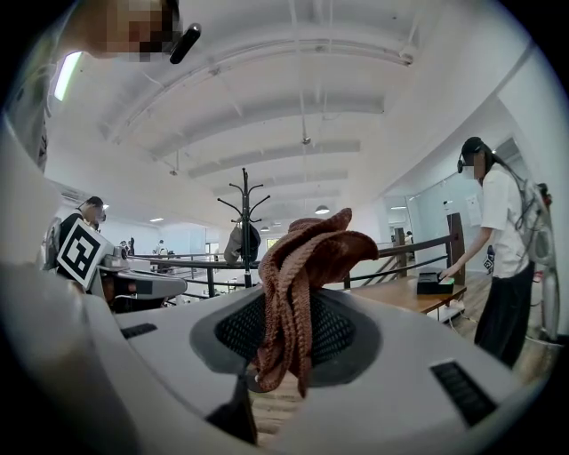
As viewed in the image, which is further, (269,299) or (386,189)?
(386,189)

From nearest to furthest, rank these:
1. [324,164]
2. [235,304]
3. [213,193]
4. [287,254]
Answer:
[235,304]
[287,254]
[324,164]
[213,193]

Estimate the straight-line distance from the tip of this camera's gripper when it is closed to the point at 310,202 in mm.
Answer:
6445

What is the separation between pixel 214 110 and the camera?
208.5 cm

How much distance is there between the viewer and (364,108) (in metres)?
1.995

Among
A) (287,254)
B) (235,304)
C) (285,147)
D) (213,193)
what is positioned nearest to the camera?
(235,304)

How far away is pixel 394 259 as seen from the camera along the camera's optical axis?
2.478 metres

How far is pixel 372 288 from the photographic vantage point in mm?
933

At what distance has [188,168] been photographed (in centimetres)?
366.0

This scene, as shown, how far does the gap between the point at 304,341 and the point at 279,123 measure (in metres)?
3.487

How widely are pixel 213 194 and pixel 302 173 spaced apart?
384.5 centimetres

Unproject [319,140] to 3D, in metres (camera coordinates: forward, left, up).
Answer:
(3.285, -0.884, 2.249)

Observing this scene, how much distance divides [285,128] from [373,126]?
2.155 m

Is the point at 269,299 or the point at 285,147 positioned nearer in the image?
the point at 269,299

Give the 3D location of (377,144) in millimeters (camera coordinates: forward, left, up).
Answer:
(2594, -2159, 1890)

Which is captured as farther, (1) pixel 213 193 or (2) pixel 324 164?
(1) pixel 213 193

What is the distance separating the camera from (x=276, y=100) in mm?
2082

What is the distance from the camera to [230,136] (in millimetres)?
2835

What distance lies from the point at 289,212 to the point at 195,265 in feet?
18.523

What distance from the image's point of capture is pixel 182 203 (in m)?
4.511

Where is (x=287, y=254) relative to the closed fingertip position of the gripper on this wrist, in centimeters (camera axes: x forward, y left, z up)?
(-0.9, -0.7, 3.0)

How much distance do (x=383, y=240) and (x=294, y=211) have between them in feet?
14.065

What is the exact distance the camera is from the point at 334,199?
6257mm

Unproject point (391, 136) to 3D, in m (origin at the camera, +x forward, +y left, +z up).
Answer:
(2.021, -2.105, 1.753)

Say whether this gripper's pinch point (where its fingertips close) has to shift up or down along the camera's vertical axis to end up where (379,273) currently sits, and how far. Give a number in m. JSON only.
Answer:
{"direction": "down", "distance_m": 0.445}

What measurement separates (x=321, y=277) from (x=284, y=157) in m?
4.148

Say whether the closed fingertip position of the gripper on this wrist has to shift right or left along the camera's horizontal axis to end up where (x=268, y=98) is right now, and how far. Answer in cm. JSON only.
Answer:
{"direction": "left", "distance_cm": 36.0}
